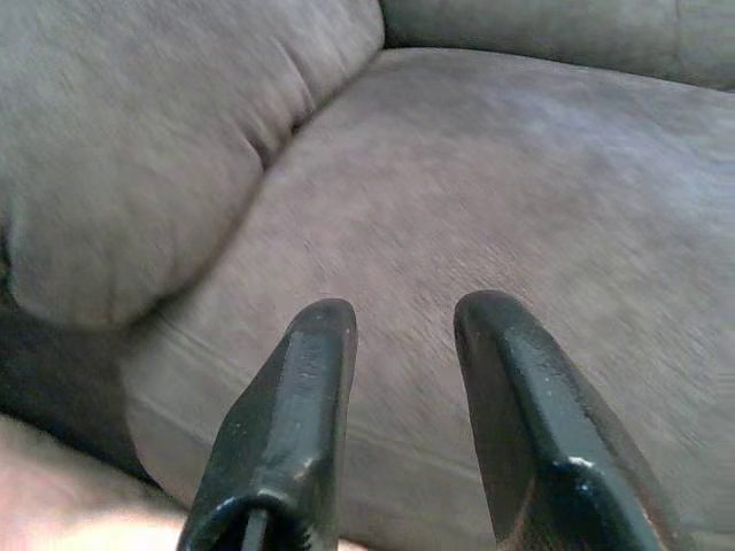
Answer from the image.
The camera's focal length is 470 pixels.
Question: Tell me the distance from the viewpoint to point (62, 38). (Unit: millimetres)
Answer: 182 millimetres.

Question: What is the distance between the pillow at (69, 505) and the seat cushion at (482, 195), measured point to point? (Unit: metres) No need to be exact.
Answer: 0.32 metres.

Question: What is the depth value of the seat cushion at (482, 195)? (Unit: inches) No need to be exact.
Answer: 11 inches.

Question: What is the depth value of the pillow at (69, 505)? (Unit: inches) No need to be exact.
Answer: 11 inches.

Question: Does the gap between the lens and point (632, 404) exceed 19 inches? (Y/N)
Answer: N.

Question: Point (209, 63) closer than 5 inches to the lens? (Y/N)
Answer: N.

